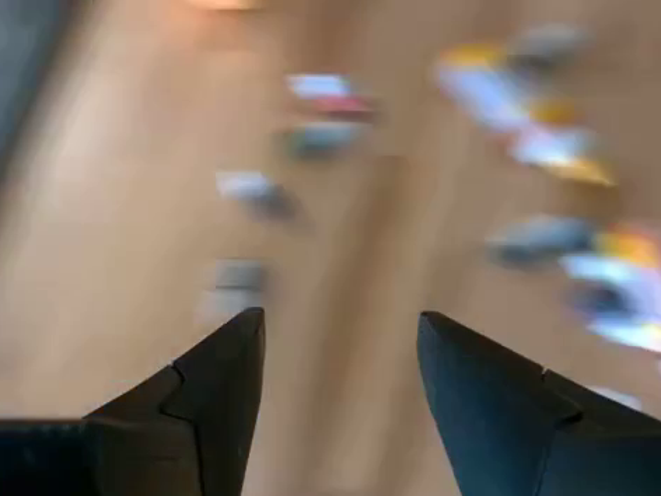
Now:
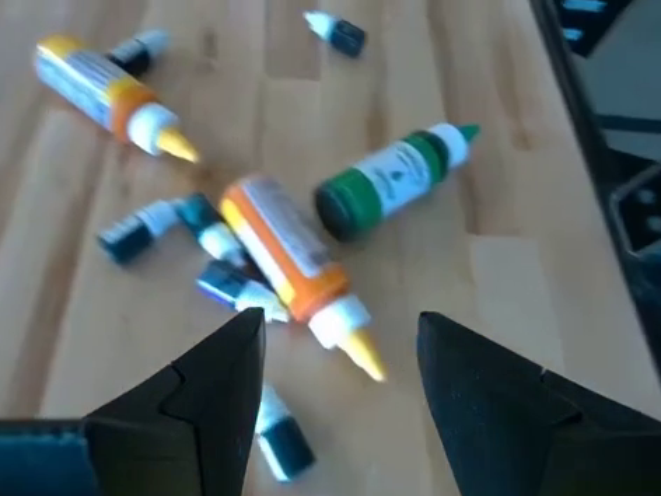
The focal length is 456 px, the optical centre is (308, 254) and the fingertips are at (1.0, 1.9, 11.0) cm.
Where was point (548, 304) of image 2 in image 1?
out of view
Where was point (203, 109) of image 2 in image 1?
[598, 120]
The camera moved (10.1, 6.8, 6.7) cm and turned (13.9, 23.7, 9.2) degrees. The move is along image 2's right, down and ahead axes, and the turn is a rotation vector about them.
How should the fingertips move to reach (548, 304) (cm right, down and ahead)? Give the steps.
Match in image 1: out of view, so can't triangulate
Depth: about 26.0 cm
Right of the camera = (x - centre x) * depth / focal length = (548 - 308) * 26.0 / 456 = 13.7 cm
Down from the camera = (y - centre y) * depth / focal length = (304 - 254) * 26.0 / 456 = 2.9 cm
Offset = (right, down, depth) - fingertips = (13.7, 2.9, 26.0) - (1.0, 1.9, 11.0) = (12.7, 1.0, 15.0) cm
Is that point where the fingertips would close? no
